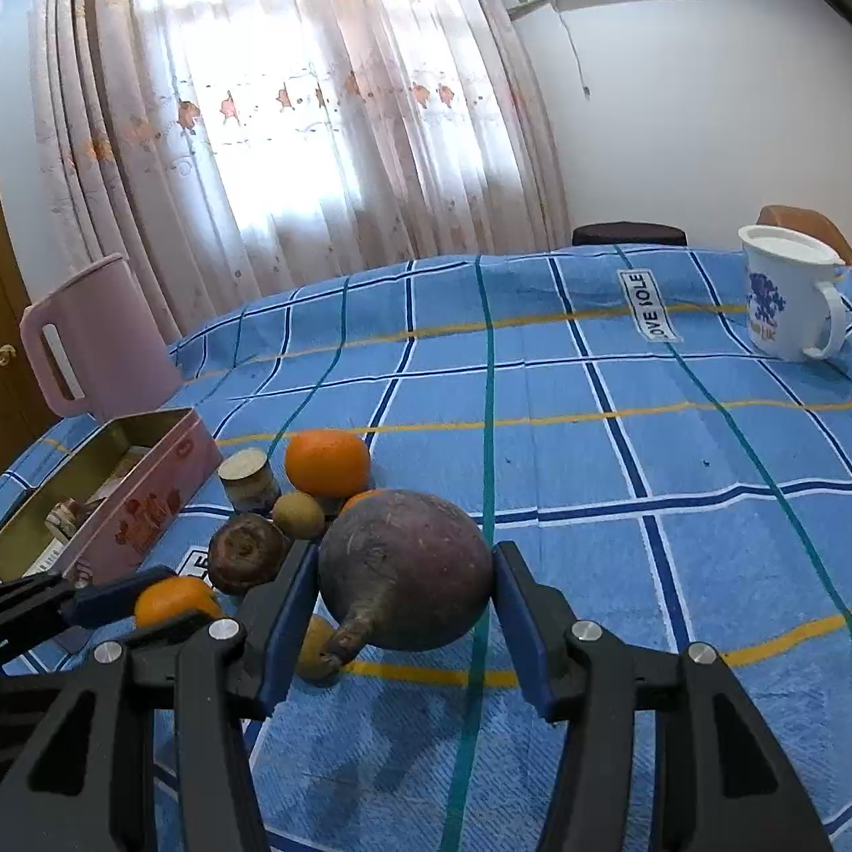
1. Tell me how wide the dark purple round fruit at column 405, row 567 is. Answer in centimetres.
Approx. 4.6cm
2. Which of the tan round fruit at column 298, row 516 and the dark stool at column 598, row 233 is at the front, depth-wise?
The tan round fruit
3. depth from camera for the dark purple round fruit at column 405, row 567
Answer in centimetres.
Approx. 9.5cm
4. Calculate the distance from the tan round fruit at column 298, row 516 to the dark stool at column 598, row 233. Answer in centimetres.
Approx. 200.8cm
